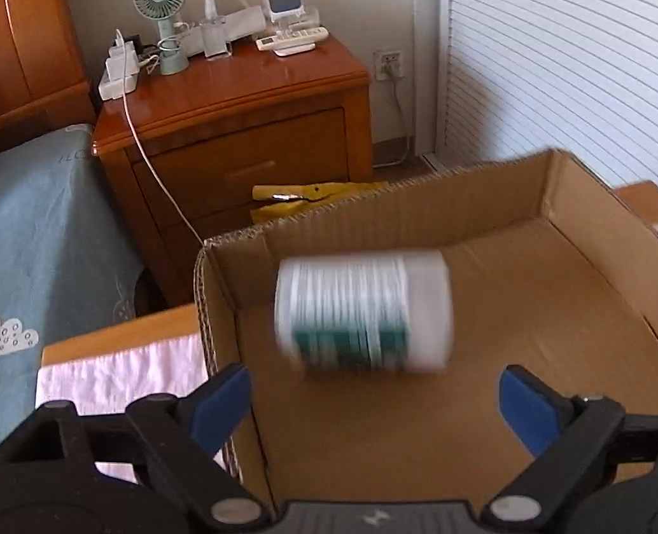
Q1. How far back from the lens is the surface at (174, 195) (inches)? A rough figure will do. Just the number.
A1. 31

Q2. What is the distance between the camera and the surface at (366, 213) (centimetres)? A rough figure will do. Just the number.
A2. 29

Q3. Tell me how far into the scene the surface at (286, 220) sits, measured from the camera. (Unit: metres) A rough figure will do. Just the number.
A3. 0.27

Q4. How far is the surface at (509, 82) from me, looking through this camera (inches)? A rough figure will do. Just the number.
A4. 35

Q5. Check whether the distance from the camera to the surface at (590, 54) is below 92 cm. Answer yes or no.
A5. Yes.

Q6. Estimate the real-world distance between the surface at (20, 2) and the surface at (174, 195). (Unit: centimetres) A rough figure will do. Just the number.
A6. 49

